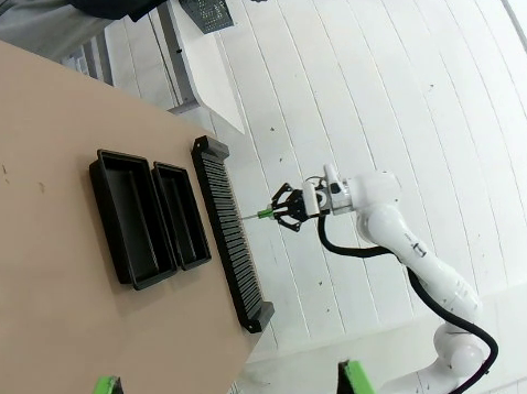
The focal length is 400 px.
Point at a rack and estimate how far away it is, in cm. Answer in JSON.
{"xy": [230, 243], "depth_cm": 94.8}
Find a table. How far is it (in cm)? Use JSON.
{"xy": [1, 260], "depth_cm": 32.1}
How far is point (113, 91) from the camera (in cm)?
60.4
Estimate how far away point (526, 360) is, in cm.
171.6
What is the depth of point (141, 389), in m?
0.48
